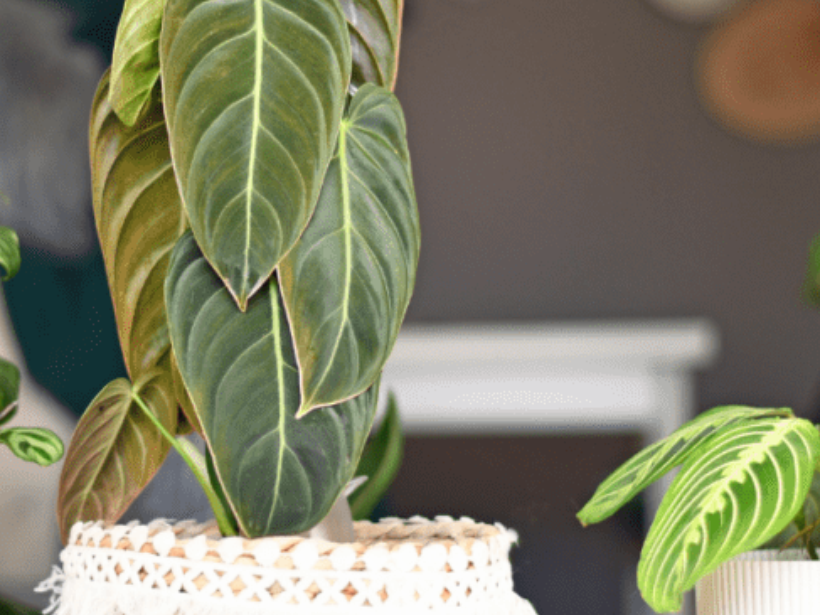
Can you tell how far point (x=364, y=165) is from the camera? (in metres) 1.036
From the white fringed trim on basket @ (x=298, y=593), how far is point (x=676, y=528)? (in metres) 0.165
How far is the white fringed trim on basket @ (x=298, y=593) from where the picture was taken? (in metres) 1.010
What's the depth to point (x=676, y=528)? (in metres) 1.002
